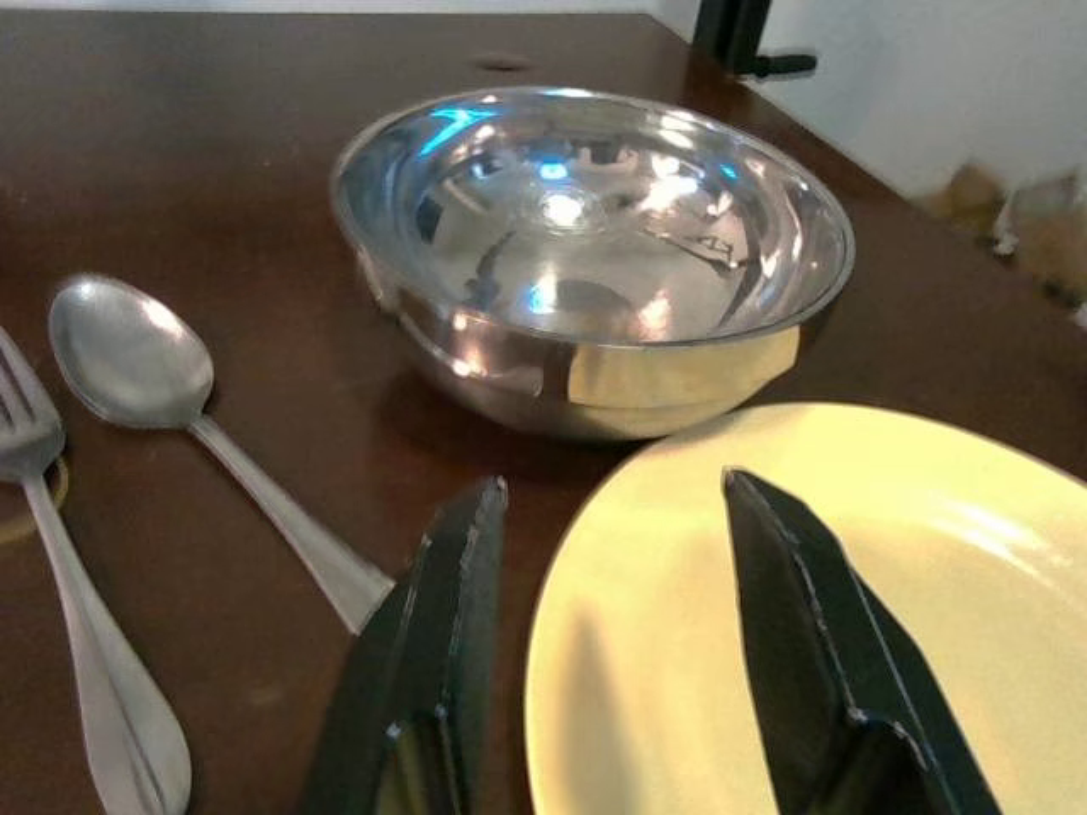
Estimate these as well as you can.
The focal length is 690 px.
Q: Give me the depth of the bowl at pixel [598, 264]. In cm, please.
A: 26.6 centimetres
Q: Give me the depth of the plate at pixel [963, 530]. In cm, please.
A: 21.9 centimetres
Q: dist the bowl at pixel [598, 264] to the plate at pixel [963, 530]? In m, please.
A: 0.155 metres
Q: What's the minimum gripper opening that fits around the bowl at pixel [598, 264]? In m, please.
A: 0.141 metres
